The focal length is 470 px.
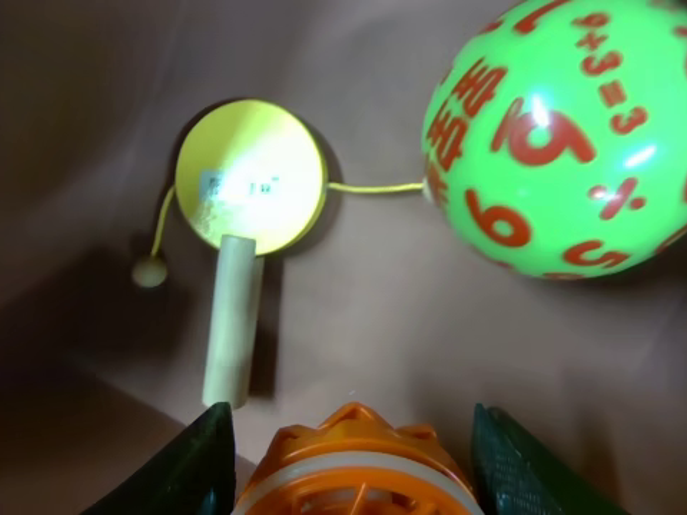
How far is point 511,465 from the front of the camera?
72 mm

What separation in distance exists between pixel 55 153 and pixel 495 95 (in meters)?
0.164

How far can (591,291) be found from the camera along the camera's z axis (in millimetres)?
143

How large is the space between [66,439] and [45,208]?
9.3 cm

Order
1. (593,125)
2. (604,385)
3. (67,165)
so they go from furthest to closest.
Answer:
(67,165), (604,385), (593,125)

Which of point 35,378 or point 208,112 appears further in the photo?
point 35,378

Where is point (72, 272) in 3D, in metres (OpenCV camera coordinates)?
(-0.103, 0.006, 0.181)

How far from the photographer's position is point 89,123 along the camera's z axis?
173 mm

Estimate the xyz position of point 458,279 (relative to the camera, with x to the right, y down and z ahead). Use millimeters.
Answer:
(38, 7, 151)

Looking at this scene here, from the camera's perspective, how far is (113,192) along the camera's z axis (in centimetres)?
17.3

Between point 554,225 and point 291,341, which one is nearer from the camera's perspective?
point 554,225

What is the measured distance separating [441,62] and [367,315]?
0.086 m

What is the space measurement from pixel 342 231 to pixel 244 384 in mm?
64

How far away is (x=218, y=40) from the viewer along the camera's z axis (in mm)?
157

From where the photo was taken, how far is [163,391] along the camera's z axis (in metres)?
0.180

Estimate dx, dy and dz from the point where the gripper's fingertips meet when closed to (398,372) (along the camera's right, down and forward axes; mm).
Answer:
(15, 5, 65)

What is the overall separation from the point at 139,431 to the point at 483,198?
0.162 metres

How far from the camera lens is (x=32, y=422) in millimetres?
194

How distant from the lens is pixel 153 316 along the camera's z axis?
17.6 cm

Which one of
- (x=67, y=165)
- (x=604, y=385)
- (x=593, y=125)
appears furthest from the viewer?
(x=67, y=165)

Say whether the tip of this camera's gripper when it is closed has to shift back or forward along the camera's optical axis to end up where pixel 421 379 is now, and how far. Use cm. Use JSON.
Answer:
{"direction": "forward", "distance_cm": 6.4}

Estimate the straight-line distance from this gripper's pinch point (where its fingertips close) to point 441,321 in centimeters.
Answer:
6.7

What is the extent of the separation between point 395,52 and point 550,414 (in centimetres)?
12.9

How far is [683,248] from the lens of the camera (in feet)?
0.449

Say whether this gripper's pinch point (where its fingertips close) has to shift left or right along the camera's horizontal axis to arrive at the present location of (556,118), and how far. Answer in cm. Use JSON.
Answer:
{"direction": "right", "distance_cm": 3.3}

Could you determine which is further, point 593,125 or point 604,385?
point 604,385

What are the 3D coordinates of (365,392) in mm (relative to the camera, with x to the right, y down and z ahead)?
(8, 48, 164)
